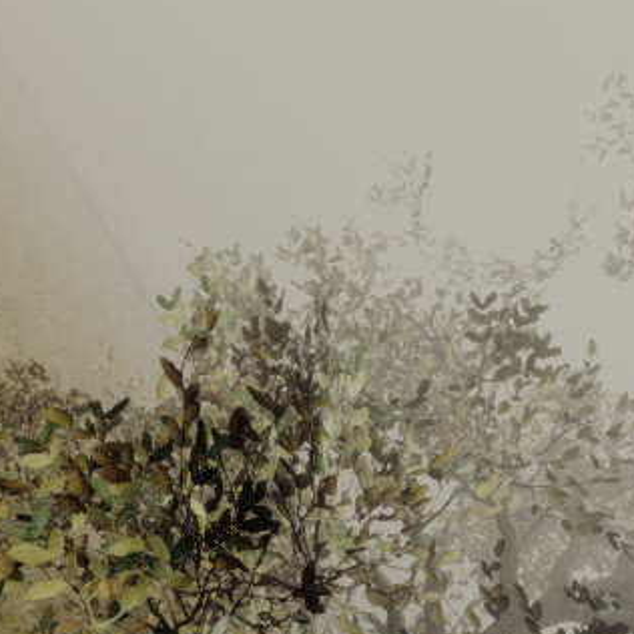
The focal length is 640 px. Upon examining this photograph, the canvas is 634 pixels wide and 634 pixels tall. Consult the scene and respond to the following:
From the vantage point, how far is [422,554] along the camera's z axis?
4307 mm

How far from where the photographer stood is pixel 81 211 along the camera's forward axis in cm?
3281

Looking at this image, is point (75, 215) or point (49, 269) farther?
point (75, 215)

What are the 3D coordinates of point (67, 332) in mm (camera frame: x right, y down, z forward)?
(-7193, 546, 18372)

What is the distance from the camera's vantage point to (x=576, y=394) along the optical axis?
594cm

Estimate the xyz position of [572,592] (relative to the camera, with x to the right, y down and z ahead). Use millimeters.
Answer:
(1995, 2177, 4825)

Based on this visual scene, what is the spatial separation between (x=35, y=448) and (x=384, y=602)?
2.32 metres

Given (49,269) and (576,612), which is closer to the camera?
(576,612)

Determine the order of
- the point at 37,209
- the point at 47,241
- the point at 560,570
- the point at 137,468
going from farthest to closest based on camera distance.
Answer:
the point at 37,209
the point at 47,241
the point at 560,570
the point at 137,468

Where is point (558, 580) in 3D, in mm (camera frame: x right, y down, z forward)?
(3414, 3774, 8759)

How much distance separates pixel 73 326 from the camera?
780 inches

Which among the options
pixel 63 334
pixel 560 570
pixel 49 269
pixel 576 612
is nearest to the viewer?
pixel 576 612

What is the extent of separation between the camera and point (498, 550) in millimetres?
5184

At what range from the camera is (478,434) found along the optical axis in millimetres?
9664

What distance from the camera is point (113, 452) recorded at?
391 cm

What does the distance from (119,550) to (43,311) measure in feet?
50.7

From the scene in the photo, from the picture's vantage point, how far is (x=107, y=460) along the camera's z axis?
11.9 ft

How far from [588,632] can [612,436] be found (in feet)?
5.64

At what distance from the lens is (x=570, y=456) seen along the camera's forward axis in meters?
5.68

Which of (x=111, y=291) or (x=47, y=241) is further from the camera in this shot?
(x=111, y=291)
